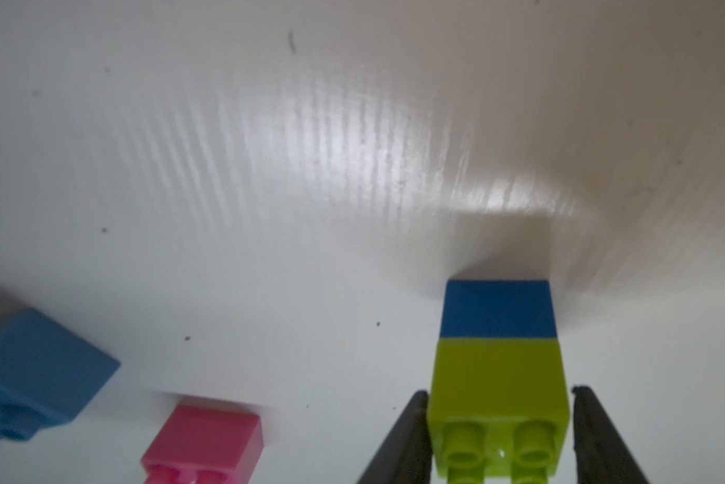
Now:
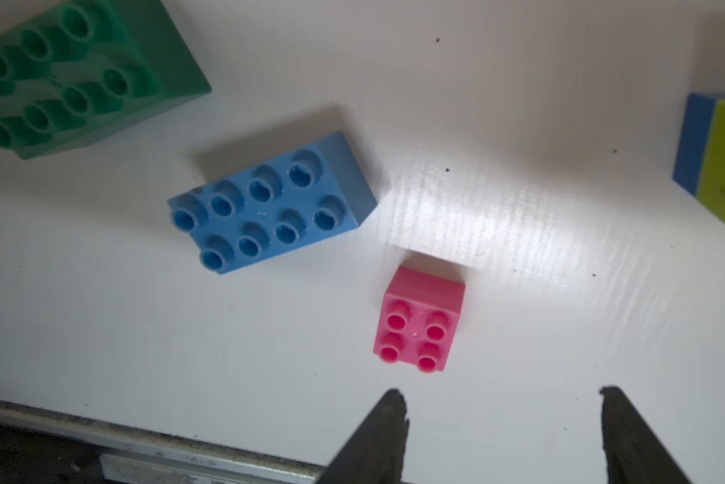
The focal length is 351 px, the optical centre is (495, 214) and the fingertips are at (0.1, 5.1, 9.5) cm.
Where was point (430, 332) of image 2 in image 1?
out of view
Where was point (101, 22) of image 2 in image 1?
out of view
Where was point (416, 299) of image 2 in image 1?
[182, 460]
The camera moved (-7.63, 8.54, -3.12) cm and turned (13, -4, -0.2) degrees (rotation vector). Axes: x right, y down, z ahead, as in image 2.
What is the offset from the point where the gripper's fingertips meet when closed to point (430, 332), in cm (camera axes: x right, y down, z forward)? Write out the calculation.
Match in image 1: out of view, so can't triangulate
Estimated depth ≈ 14.8 cm
Right of the camera ≈ -2.7 cm
Down from the camera ≈ 4.7 cm
Offset = (right, down, depth) − fingertips = (-2.7, 4.7, 14.8) − (0.1, 5.1, 9.5) = (-2.8, -0.4, 5.3) cm
Would the fingertips close on that exact spot? no
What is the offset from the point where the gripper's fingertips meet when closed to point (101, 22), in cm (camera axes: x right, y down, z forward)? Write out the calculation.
Match in image 1: out of view, so can't triangulate
Estimated depth ≈ 11.0 cm
Right of the camera ≈ -12.4 cm
Down from the camera ≈ -5.6 cm
Offset = (right, down, depth) − fingertips = (-12.4, -5.6, 11.0) − (0.1, 5.1, 9.5) = (-12.5, -10.7, 1.5) cm
Would the fingertips close on that exact spot? no
